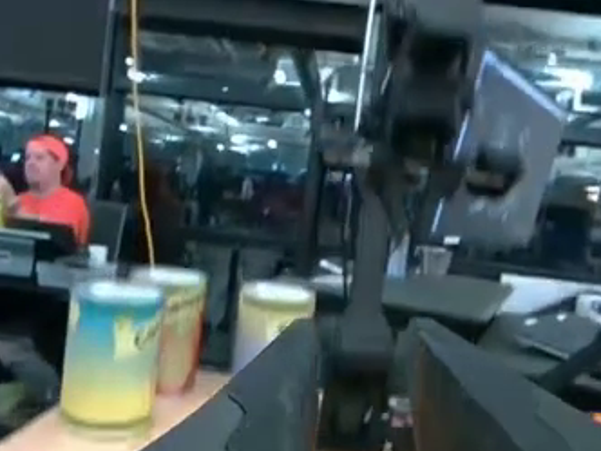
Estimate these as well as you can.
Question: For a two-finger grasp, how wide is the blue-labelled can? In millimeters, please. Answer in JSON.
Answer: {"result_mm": 62}

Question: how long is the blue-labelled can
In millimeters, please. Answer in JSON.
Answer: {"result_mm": 98}

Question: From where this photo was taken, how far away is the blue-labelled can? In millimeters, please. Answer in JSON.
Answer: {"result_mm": 397}

